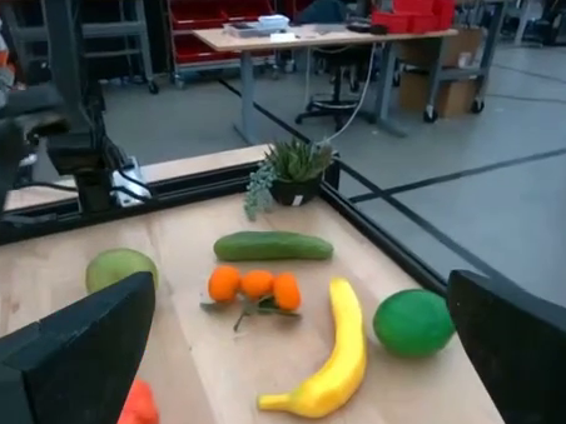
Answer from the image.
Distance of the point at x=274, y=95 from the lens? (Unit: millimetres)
Its depth is about 4041 mm.

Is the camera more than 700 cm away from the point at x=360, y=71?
Nope.

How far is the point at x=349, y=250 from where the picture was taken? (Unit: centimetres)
Approximately 58.9 cm.

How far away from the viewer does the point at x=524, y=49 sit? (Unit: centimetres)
Approximately 563.3 cm.

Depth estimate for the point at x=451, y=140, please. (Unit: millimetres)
About 3166 mm from the camera.

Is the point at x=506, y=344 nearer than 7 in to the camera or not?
Yep.

